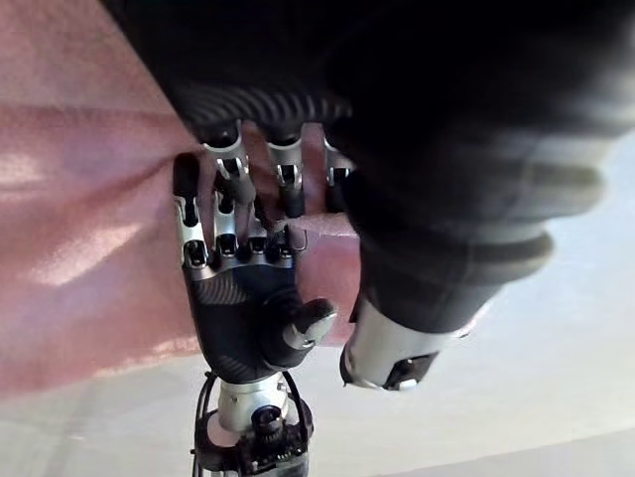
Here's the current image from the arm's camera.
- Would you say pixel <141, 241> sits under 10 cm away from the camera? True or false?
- false
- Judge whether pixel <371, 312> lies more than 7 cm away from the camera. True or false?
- true
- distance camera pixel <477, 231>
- Pixel <477, 231> appears at a camera distance of 5.6 cm.
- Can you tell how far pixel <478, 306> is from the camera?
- Along the camera's viewing axis, pixel <478, 306> is 8.2 cm out.
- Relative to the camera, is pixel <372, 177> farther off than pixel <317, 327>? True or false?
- false
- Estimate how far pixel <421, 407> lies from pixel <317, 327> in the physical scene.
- The direct distance between pixel <317, 327> and pixel <421, 407> works out to 47.1 cm.
